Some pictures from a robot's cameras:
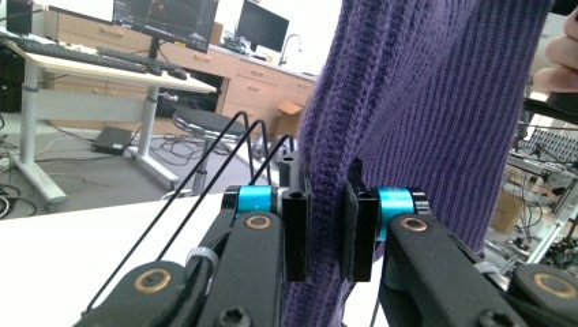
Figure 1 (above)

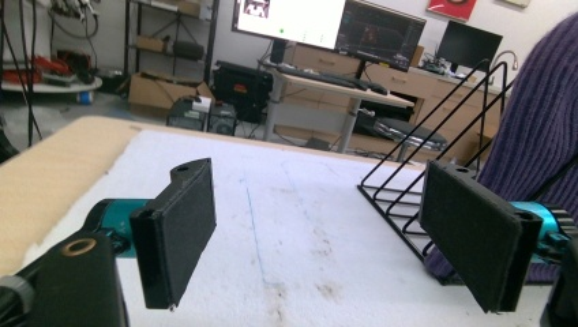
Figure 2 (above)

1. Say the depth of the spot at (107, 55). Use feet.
By my estimate, the spot at (107, 55) is 9.2 ft from the camera.
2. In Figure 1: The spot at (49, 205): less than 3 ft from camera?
no
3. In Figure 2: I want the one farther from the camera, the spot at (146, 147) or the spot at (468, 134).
When the spot at (146, 147) and the spot at (468, 134) are compared by camera distance, the farther is the spot at (468, 134).
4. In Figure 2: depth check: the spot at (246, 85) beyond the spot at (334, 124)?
yes
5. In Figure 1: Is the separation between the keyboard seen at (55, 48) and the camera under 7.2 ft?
yes
